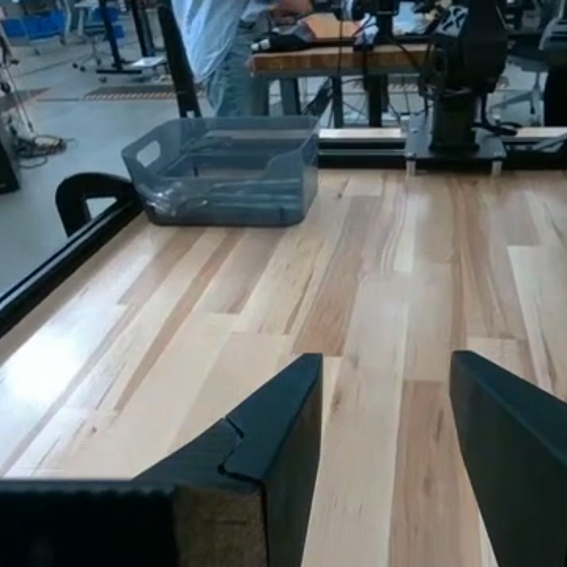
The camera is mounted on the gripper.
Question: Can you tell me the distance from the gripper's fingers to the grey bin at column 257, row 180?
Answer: roughly 44.8 centimetres

